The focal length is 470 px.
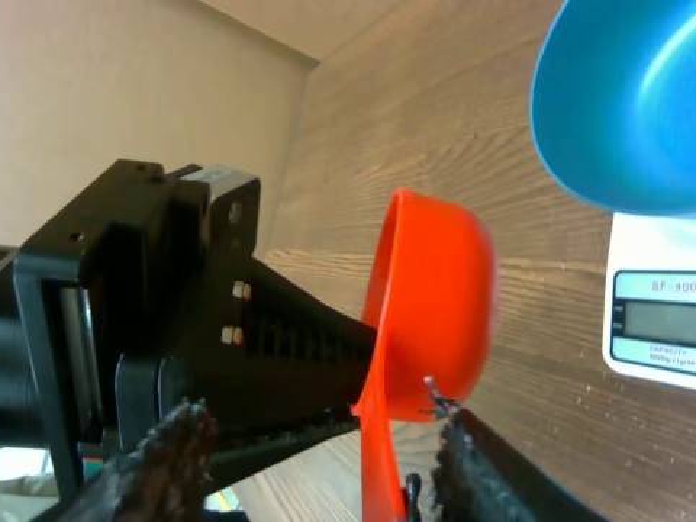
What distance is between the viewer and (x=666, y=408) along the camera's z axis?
0.904 feet

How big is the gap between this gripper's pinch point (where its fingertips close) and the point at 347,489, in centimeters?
47.8

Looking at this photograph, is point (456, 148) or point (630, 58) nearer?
point (630, 58)

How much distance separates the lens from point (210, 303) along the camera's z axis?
127 mm

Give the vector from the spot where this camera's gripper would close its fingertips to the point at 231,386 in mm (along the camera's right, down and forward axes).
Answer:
(-24, -5, 14)

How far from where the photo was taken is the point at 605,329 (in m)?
0.298

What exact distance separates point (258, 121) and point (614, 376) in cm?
76.5

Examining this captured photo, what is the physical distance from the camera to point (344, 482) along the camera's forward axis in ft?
1.734

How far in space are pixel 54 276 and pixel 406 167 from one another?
504 mm

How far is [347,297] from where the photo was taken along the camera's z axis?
0.614 metres

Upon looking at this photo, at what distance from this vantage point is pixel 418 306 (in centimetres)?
11.4

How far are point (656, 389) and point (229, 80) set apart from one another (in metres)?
0.810

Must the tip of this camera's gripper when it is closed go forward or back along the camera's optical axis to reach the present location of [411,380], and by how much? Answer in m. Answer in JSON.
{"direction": "forward", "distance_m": 0.021}

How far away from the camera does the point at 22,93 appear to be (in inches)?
27.21

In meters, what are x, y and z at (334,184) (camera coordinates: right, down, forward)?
(-0.022, -0.117, 0.726)

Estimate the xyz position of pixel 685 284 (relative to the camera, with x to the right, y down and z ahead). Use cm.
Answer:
(18.4, 1.3, 26.1)

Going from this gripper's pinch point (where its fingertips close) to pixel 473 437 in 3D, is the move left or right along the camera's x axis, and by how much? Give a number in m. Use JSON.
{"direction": "right", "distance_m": 0.024}

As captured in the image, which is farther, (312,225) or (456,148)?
(312,225)

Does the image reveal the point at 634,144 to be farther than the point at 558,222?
No

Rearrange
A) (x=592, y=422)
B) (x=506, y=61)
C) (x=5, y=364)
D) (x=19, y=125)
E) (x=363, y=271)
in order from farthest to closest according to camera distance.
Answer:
(x=19, y=125) → (x=363, y=271) → (x=506, y=61) → (x=592, y=422) → (x=5, y=364)

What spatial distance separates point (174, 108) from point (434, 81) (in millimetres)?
484

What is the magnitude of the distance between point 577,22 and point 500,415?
10.83 inches

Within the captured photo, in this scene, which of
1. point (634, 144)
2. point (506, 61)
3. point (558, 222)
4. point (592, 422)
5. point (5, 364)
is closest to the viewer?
point (5, 364)

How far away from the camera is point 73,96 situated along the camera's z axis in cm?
72.7

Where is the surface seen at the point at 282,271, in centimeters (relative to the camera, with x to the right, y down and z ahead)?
(-11.8, 1.9, 83.3)

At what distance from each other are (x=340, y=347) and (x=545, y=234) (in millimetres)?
280

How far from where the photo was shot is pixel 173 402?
103mm
